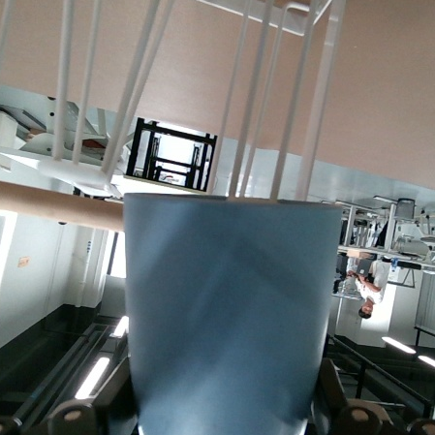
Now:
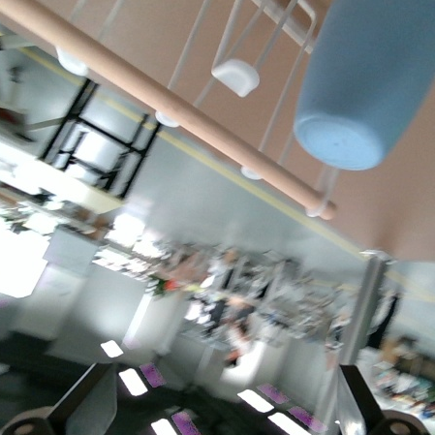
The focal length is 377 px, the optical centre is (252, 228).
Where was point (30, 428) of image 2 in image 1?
on the gripper
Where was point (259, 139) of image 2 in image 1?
[284, 124]
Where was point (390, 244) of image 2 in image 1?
out of view
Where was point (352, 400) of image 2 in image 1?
on the gripper
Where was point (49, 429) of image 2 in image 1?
on the gripper
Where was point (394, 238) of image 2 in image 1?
out of view
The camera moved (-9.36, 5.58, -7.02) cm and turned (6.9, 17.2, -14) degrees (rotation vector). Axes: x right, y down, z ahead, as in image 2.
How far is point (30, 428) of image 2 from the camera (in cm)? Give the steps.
In image 1: it moves with the camera, so can't triangulate
Depth by eye ≈ 10.3 cm
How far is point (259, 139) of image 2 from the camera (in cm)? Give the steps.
In image 1: (284, 124)
Lens distortion: small
With the camera's turn undone = (284, 124) rotated by (-6.9, -17.2, 14) degrees = (190, 167)
Disparity in x = 190 - 259 = -69 px
Pixels from centre = 190 - 252 = -62 px
Depth = (focal length · move right - pixels from centre · move ahead) / disparity = (377 · (-9.36) - (-62) · (-7.02)) / (-69) = (-3528.72 - 435.24) / (-69) = -3963.96 / (-69) = 57.4 cm
